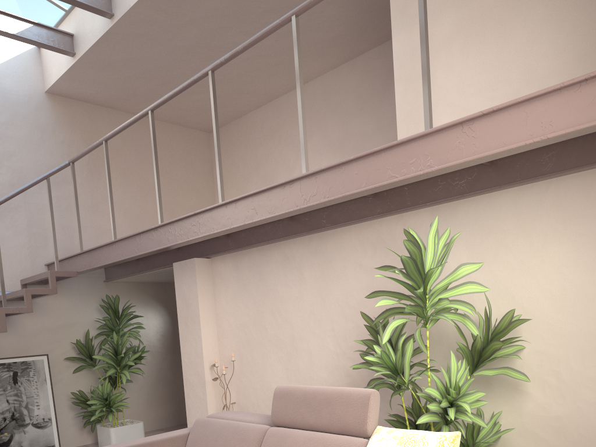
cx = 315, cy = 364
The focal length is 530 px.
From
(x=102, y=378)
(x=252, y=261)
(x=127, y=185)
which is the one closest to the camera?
(x=252, y=261)

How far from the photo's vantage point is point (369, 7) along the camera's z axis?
4993 millimetres

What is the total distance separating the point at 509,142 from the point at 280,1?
141 inches

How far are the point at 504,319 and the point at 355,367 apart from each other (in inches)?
37.5

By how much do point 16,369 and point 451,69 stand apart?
17.5 ft

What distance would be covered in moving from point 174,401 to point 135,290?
163 cm

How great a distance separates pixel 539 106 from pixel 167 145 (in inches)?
248

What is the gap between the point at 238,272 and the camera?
491 cm

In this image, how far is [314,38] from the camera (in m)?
5.48

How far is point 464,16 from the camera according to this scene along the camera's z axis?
10.7ft

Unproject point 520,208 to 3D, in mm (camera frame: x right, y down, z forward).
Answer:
(1184, -905, 3052)

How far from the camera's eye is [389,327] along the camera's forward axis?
9.39 feet

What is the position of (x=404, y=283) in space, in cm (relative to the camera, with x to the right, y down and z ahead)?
(48, -44, 283)

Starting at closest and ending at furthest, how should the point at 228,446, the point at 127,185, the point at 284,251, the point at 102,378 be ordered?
1. the point at 228,446
2. the point at 284,251
3. the point at 102,378
4. the point at 127,185

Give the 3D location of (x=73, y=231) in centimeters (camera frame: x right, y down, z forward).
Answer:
(-299, -163, 649)

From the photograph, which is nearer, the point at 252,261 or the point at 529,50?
the point at 529,50

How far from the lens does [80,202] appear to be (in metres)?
6.55

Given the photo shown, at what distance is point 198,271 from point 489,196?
9.52 feet

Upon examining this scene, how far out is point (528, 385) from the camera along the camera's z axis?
313cm

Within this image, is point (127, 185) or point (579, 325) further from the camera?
point (127, 185)

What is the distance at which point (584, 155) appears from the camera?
9.11 ft

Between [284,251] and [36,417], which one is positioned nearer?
[284,251]

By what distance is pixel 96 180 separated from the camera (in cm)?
670
